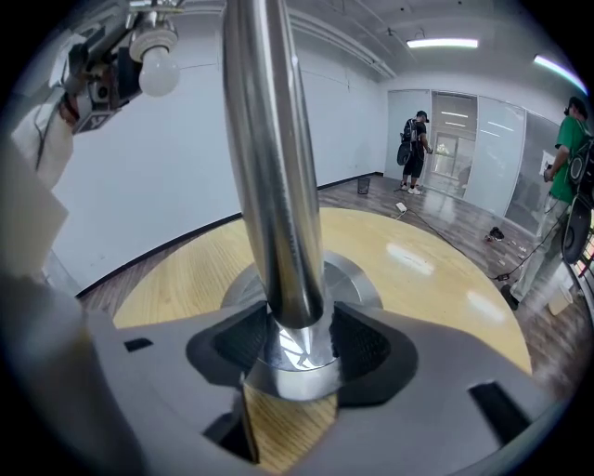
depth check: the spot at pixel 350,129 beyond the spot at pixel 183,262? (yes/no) yes
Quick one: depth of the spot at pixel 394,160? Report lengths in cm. 314
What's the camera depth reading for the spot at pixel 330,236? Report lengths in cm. 26
